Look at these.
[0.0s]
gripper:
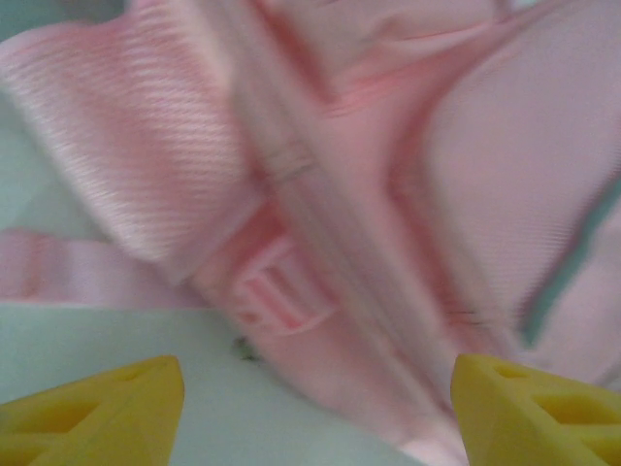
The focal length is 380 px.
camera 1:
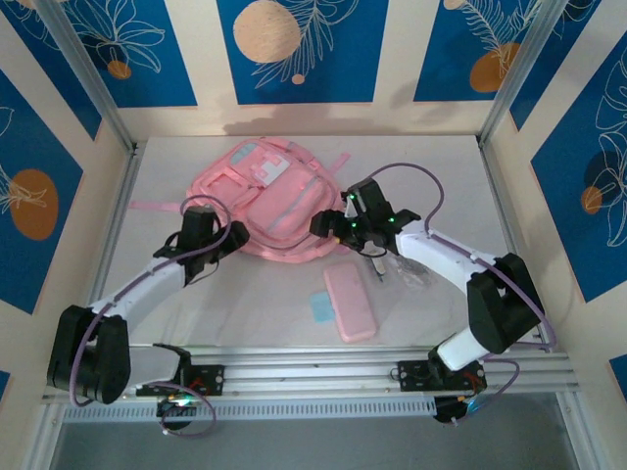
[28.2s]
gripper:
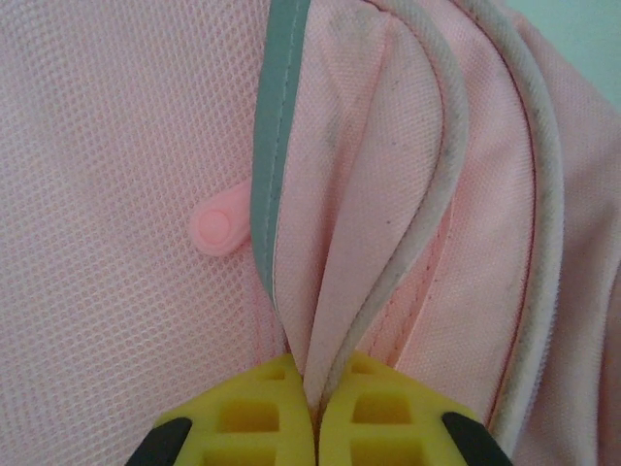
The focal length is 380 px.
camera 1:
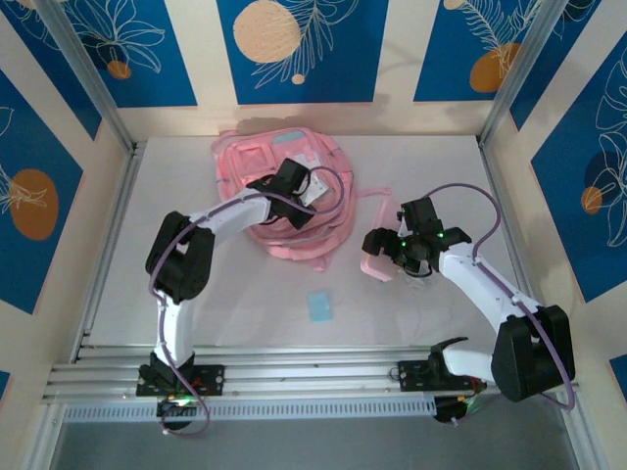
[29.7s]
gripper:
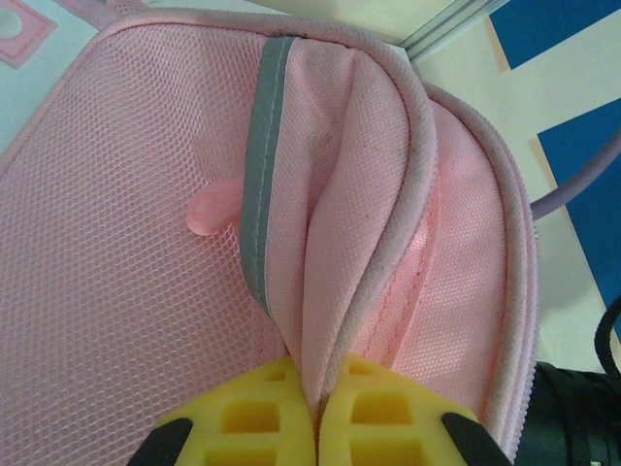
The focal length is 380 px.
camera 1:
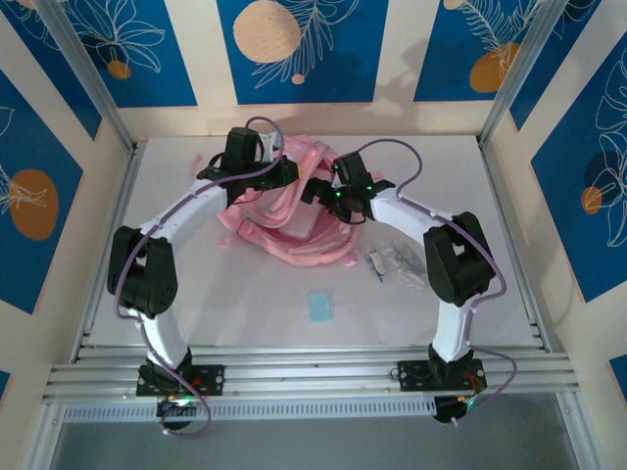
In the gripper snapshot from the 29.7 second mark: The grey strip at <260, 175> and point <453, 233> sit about 5 cm from each other.
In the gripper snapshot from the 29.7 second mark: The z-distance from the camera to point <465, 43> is 64 cm.
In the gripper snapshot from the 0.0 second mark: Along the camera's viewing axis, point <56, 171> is 15 cm out.
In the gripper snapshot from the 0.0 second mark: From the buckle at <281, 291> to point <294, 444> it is 9 cm.
